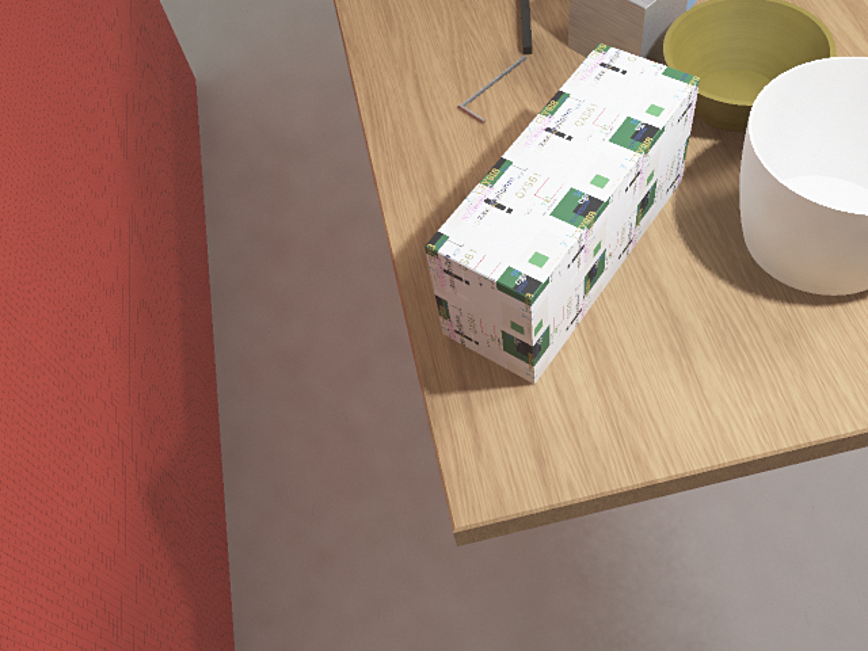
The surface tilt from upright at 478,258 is 90°.
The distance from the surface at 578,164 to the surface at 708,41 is 24 cm.
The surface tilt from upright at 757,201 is 5°.
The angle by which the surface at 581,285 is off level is 90°.
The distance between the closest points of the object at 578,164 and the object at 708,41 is 3 cm.
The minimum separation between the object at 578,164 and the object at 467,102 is 9 cm.
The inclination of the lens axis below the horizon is 56°.
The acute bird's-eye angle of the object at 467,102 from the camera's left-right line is 44°.
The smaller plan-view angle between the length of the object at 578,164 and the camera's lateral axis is 54°.
